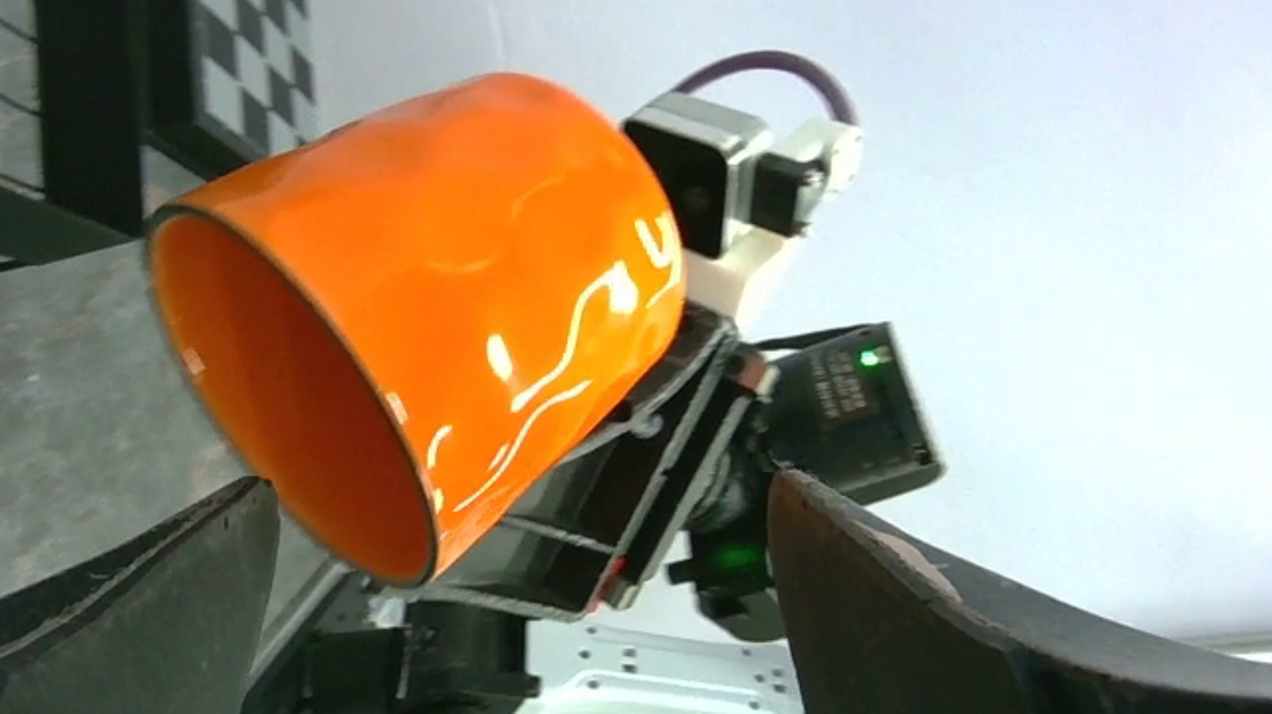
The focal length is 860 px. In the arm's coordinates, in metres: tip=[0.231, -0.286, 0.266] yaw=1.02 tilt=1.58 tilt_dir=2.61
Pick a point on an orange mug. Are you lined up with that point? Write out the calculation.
Orange mug: pixel (419, 280)
Where the gripper would land if lowered straight down: (469, 503)
Offset right in the picture ~ -0.032 m
Offset up in the picture ~ 0.024 m
Picture right, in the arm's axes = (cos(yaw), sin(yaw)) = (cos(1.02), sin(1.02)) = (0.523, 0.852)
Picture up, in the arm's axes = (-sin(yaw), cos(yaw)) = (-0.852, 0.523)
Move = offset right * picture right + offset up * picture up = -0.032 * (0.523, 0.852) + 0.024 * (-0.852, 0.523) = (-0.037, -0.015) m
Target = tip + move = (0.231, -0.286) + (-0.037, -0.015) = (0.194, -0.301) m
Distance to move = sqrt((-0.037)**2 + (-0.015)**2) = 0.040 m
Lined up (within 0.02 m)? 0.040 >= 0.02, so no
